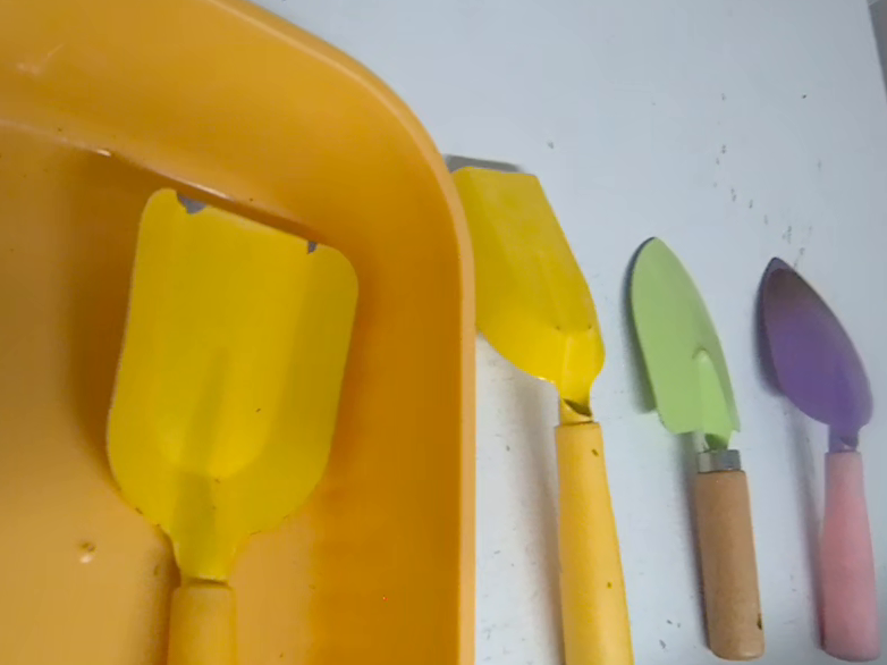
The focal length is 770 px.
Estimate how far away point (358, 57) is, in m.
0.29
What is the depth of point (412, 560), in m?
0.21
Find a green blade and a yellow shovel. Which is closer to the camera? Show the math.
Green blade: pixel (687, 375), depth ≈ 36.1 cm
Yellow shovel: pixel (242, 295), depth ≈ 21.8 cm
Comparison: 21.8 < 36.1
Closer: yellow shovel
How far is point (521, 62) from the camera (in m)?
0.35
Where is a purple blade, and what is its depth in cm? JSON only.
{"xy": [809, 352], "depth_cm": 41.8}
